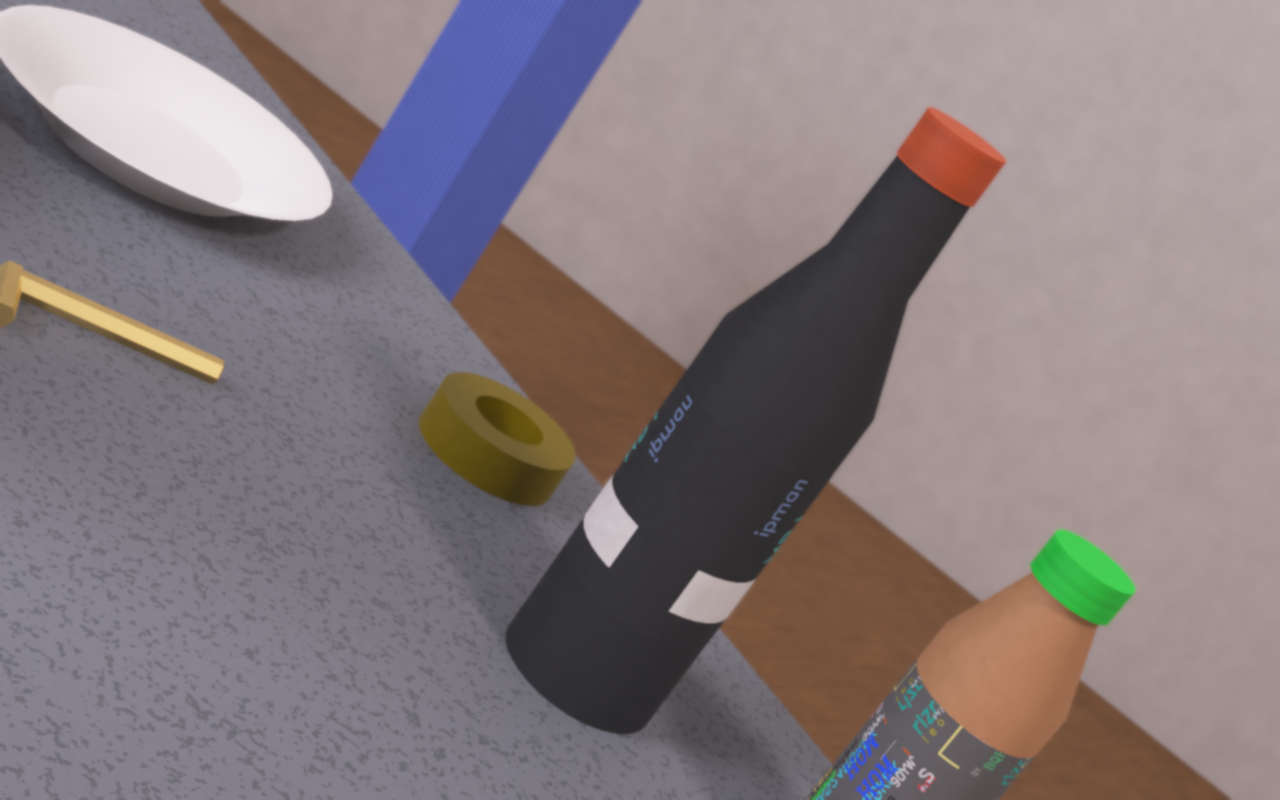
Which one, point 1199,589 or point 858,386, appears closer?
point 858,386

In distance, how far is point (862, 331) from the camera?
23.56 inches

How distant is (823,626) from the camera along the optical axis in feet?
10.192

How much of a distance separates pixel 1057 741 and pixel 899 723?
2.798 m

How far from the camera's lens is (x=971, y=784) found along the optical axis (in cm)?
58.9

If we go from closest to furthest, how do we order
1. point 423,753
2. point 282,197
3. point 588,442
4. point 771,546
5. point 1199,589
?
point 423,753 → point 771,546 → point 282,197 → point 588,442 → point 1199,589

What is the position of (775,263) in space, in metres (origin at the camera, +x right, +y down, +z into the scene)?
(0.264, -0.266, 3.697)

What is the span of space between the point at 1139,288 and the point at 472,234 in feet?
5.173

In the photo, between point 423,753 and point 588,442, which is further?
point 588,442

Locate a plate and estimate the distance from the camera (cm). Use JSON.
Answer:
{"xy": [159, 119], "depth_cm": 86.6}

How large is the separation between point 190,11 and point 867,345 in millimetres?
573

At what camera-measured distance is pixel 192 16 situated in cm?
103.0

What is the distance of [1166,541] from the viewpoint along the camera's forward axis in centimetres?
351.1

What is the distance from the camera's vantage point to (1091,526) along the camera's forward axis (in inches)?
139.98

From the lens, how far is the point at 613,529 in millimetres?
628

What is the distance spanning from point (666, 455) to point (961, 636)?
110 millimetres

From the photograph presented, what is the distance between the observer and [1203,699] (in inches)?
138.95

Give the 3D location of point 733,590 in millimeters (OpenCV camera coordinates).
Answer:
(31, 63, 632)

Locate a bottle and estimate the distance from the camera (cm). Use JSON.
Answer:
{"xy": [742, 447], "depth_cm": 60.4}
